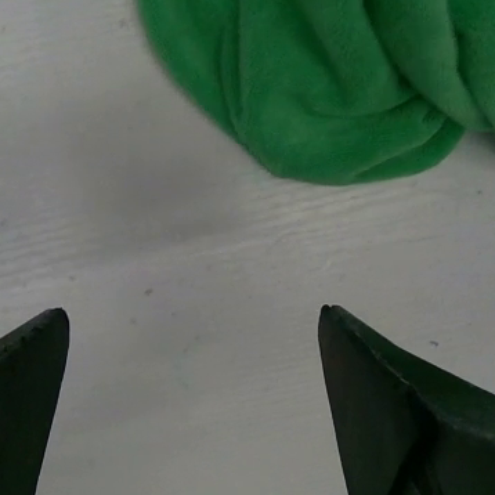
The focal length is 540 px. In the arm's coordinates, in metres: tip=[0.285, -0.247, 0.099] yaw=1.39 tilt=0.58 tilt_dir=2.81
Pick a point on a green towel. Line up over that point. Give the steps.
Green towel: at (349, 28)
Spot straight below the gripper: (182, 230)
Error right in the picture ~ 0.051 m
Error up in the picture ~ 0.078 m
Picture right, in the arm's axes = (cos(yaw), sin(yaw)) = (cos(1.39), sin(1.39)) = (0.180, 0.984)
Picture up, in the arm's axes = (-sin(yaw), cos(yaw)) = (-0.984, 0.180)
Move = error right * picture right + error up * picture up = 0.051 * (0.180, 0.984) + 0.078 * (-0.984, 0.180) = (-0.068, 0.064) m
Goal = tip + move = (0.285, -0.247) + (-0.068, 0.064) = (0.217, -0.183) m
Distance to move = sqrt((-0.068)**2 + 0.064**2) = 0.093 m
Already lined up (within 0.02 m)? 0.093 >= 0.02, so no
